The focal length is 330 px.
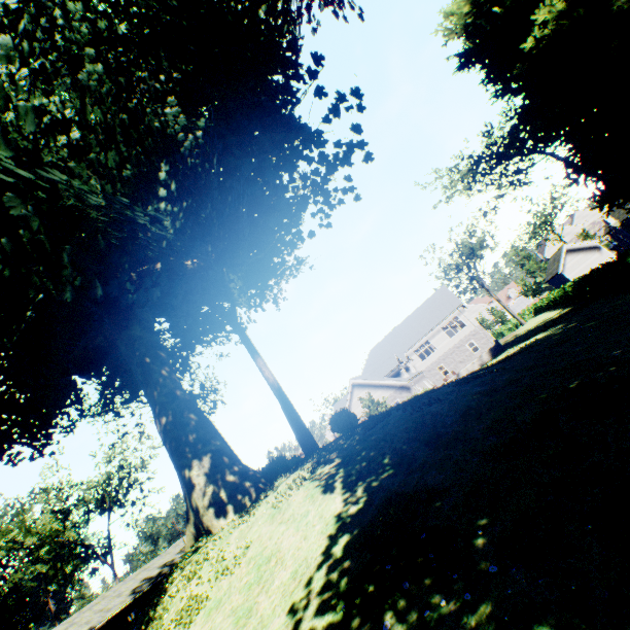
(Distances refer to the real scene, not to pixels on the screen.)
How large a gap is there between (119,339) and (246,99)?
11.9 meters

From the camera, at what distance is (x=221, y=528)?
470 inches

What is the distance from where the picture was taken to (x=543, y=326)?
3407cm

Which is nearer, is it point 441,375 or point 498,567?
point 498,567

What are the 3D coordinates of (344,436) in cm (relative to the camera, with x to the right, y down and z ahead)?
(130, 543, 1467)

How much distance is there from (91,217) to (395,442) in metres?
12.7

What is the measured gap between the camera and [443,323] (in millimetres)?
45671

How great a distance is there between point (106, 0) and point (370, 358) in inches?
1946

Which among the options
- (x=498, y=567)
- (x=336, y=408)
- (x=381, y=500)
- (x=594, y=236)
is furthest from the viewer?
(x=594, y=236)

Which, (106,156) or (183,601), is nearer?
(183,601)

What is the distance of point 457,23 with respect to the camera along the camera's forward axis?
25638 millimetres

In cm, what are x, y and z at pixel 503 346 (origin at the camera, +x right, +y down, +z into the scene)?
(2085, 347, 3658)

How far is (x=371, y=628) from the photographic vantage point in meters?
3.93

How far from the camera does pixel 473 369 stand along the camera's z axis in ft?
114

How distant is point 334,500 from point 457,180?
104 feet

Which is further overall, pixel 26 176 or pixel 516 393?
pixel 26 176

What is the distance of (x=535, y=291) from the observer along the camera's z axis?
63.9 metres

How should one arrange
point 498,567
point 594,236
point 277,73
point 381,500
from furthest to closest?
point 594,236 > point 277,73 > point 381,500 > point 498,567

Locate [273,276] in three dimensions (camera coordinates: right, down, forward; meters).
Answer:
(-2.38, -2.20, 18.73)

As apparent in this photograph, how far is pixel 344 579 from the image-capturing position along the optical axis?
5309 mm

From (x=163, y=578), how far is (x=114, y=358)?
27.8m

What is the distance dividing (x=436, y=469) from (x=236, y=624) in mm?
4902

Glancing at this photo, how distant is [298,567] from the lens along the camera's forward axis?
267 inches
